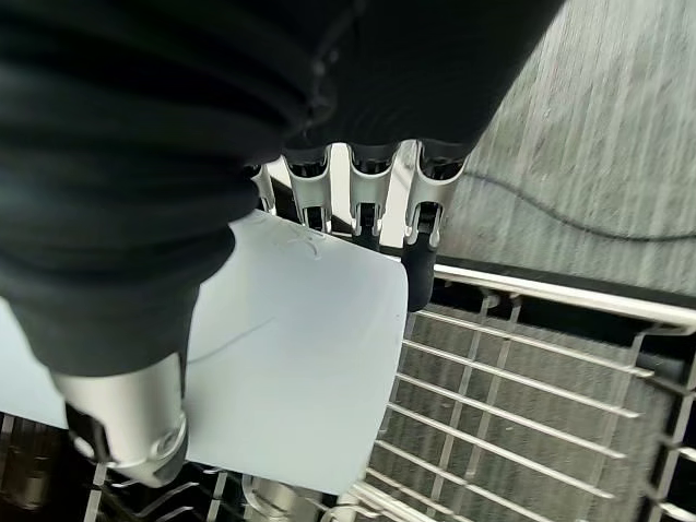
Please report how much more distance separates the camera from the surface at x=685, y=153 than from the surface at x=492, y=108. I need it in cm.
~43.7 centimetres
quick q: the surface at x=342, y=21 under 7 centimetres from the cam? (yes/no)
yes
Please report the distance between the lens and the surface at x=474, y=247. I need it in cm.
~62.8 centimetres
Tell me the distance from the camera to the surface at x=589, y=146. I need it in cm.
~57.5 centimetres
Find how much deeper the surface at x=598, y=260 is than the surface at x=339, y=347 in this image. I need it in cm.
~44.1 centimetres
